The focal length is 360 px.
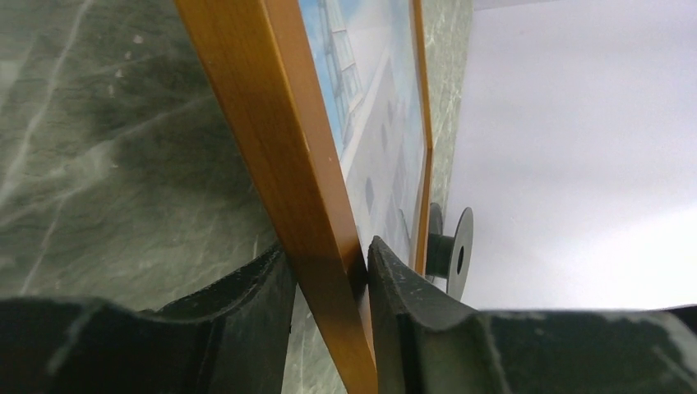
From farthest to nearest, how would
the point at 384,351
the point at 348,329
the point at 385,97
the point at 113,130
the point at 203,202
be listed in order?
the point at 385,97
the point at 203,202
the point at 113,130
the point at 348,329
the point at 384,351

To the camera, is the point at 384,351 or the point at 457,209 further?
the point at 457,209

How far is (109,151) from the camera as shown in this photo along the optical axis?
0.167 metres

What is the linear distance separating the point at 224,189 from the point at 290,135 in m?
0.148

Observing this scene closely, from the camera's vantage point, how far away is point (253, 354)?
0.267 ft

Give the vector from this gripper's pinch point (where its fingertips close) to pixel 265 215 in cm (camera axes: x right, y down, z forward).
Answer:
(-5.6, -0.5, 11.9)

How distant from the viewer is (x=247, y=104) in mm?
94

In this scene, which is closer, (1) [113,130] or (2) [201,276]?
(1) [113,130]

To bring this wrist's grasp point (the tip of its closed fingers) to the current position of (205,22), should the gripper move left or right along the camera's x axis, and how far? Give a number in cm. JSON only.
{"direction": "left", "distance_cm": 2.8}

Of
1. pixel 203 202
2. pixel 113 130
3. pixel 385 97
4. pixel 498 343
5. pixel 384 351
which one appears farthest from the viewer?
pixel 385 97

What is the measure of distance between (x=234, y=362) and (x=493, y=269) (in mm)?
809

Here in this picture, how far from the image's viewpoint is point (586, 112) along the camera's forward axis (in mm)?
713

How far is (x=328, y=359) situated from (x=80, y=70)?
1.129ft

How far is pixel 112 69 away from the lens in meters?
0.163

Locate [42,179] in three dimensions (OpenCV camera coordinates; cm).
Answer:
(-12.7, -0.8, 14.6)

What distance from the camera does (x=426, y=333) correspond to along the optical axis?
0.043m

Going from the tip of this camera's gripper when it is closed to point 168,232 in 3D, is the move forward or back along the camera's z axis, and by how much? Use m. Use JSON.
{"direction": "forward", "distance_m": 0.050}

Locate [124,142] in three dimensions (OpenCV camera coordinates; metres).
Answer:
(-0.109, -0.028, 0.172)

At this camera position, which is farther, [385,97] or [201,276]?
[385,97]

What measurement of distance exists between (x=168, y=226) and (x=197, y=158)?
4.3 cm

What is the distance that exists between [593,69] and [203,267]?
2.695 feet

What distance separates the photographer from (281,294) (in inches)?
4.41

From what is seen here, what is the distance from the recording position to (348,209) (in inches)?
5.23

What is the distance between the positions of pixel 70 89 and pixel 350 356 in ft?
0.543

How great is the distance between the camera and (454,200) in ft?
2.724

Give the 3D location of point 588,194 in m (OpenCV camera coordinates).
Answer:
(0.485, -0.009, 0.709)

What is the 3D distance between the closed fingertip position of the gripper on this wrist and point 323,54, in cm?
8.1
